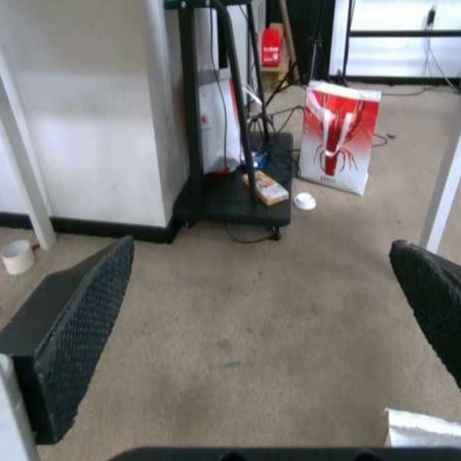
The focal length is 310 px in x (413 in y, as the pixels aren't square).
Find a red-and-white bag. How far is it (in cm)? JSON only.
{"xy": [337, 138], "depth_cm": 125.9}
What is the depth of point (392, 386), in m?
0.695
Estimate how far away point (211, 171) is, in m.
1.210
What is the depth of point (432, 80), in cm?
257.5
